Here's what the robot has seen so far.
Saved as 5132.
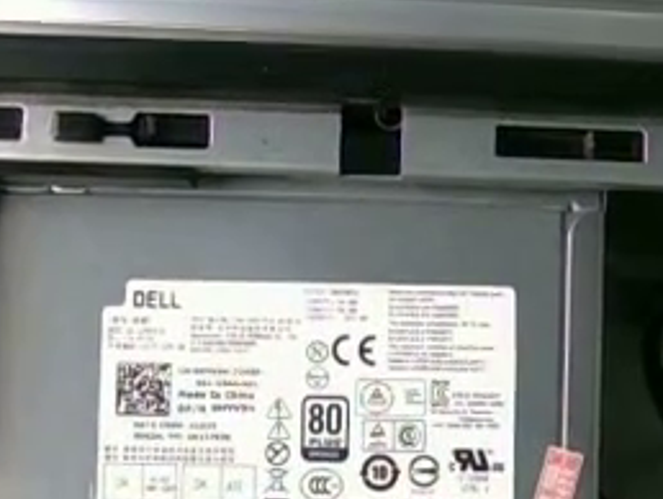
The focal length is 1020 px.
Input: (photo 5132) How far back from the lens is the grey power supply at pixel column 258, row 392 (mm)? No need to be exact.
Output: 189 millimetres
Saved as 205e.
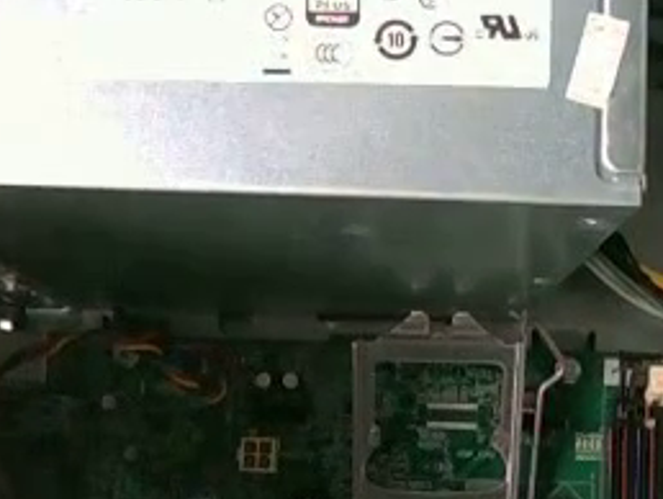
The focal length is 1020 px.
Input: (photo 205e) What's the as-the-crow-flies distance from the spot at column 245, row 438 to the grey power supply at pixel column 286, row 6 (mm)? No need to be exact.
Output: 153 millimetres
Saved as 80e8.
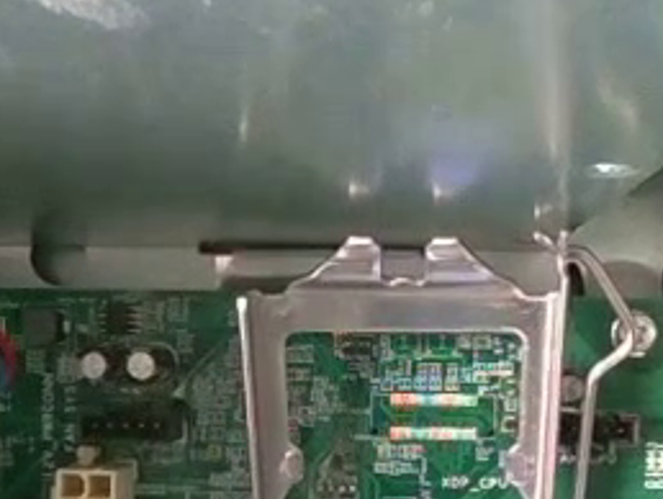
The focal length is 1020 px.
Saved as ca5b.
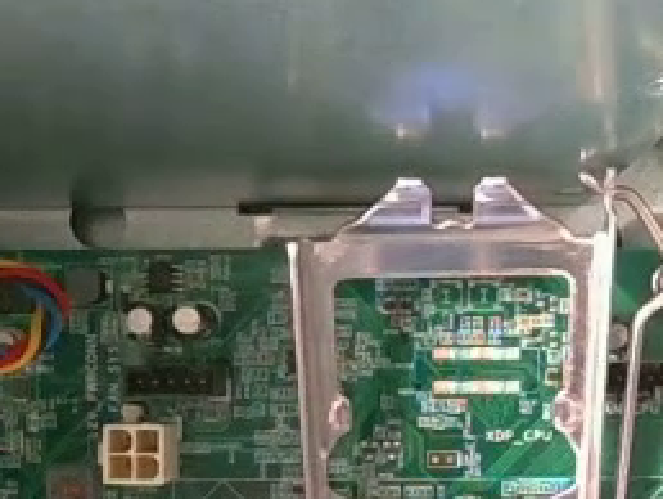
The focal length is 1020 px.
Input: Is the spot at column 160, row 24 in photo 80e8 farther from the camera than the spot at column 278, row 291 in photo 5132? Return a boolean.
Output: false
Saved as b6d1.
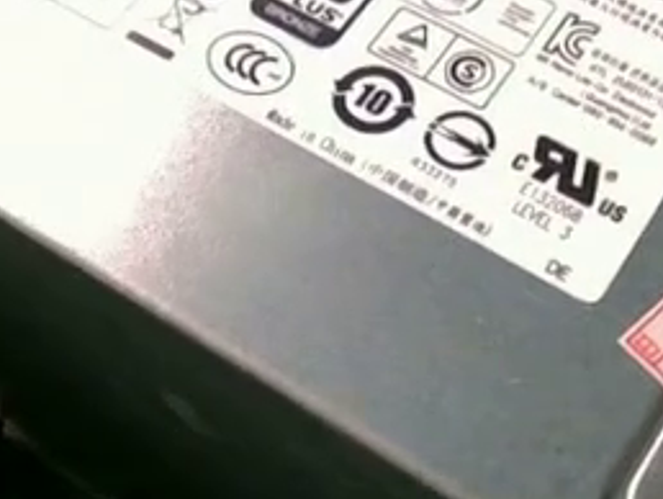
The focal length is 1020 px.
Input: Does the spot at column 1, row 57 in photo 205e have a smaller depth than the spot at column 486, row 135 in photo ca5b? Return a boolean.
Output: false
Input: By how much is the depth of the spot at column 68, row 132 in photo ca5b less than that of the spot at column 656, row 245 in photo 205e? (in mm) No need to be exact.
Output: 183 millimetres
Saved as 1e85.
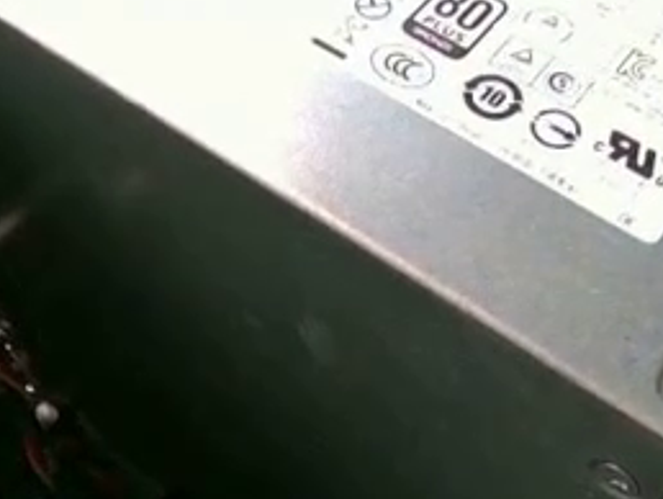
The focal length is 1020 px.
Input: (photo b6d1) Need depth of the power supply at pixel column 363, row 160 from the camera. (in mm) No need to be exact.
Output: 85 millimetres
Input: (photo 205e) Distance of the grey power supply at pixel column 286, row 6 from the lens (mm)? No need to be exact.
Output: 173 millimetres
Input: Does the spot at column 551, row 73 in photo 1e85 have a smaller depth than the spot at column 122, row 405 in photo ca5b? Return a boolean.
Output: true
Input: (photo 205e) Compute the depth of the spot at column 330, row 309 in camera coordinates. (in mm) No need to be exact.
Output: 300 millimetres
